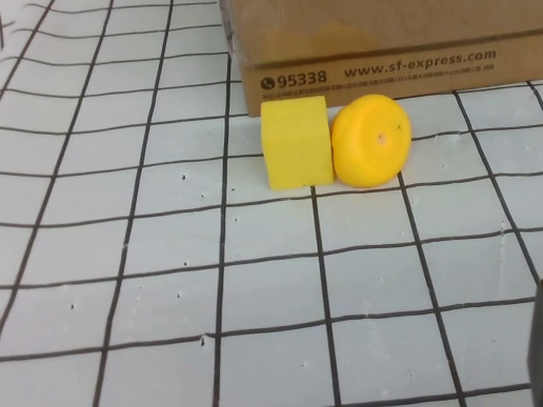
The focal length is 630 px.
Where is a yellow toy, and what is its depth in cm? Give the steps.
Position in the image: (296, 125)
Edges: (292, 99), (300, 187)
Size in pixels = √((300 - 292)² + (187 - 99)²) = 88 px
Actual size ≈ 4.8 cm
Depth = focal length × actual size / size in pixels = 630 × 4.8 / 88 = 34.4 cm
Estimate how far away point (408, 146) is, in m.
0.344
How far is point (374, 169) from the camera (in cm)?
33.1
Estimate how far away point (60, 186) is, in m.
0.359
